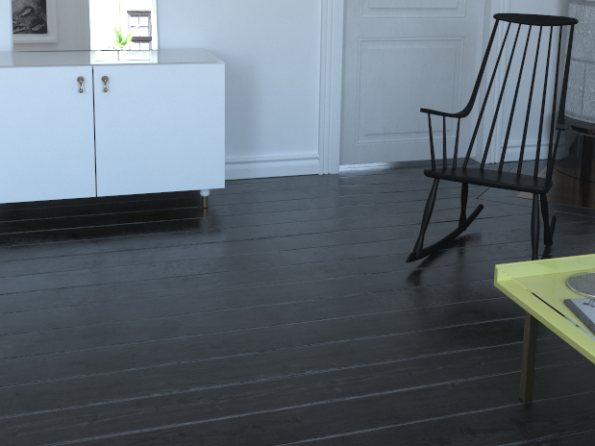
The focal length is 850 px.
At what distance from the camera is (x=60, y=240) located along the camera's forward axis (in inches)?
149

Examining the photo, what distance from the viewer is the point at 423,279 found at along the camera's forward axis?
3.41 meters

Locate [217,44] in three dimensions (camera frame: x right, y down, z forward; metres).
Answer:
(-0.43, -0.95, 4.48)

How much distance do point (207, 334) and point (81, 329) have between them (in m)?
0.43

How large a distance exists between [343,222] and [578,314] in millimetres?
7065

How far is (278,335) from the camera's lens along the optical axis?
294 centimetres

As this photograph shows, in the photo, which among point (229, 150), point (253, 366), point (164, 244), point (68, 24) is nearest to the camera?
point (253, 366)

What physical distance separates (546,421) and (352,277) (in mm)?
1145

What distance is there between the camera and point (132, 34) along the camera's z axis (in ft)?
14.1

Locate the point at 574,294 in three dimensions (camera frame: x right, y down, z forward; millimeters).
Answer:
(3384, 872, 10398)

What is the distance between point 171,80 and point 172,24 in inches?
23.7

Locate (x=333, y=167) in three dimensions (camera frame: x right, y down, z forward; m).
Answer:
(0.20, -0.32, 4.86)

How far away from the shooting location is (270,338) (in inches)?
115

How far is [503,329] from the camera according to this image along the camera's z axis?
2.99 meters

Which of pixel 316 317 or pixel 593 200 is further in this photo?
pixel 593 200

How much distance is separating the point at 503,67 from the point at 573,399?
9.32 ft

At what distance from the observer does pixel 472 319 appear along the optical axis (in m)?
3.06

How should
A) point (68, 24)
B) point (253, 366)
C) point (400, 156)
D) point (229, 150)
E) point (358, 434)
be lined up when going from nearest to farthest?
point (358, 434), point (253, 366), point (68, 24), point (229, 150), point (400, 156)

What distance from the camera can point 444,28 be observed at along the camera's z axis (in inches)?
192

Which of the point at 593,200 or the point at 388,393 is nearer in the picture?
the point at 388,393

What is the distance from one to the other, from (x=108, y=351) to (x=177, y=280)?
1.97ft

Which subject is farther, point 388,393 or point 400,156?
point 400,156

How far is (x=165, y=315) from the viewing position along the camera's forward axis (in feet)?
10.1
